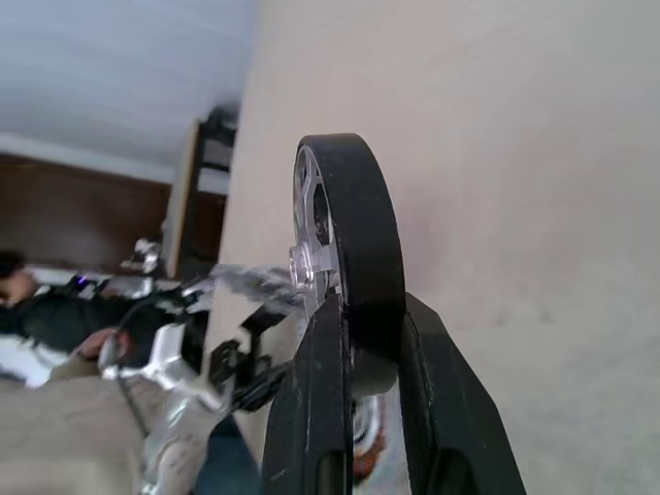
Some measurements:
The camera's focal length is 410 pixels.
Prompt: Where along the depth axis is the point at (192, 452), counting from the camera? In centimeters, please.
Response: 38.8 cm.

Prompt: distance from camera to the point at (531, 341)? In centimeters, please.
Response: 17.2 cm.

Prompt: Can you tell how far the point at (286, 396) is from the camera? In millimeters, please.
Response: 70 mm.

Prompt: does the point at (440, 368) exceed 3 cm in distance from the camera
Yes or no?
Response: Yes.

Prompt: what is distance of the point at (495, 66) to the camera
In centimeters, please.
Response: 20.9 cm.

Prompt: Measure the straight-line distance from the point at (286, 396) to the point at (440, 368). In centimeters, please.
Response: 2.8 cm.

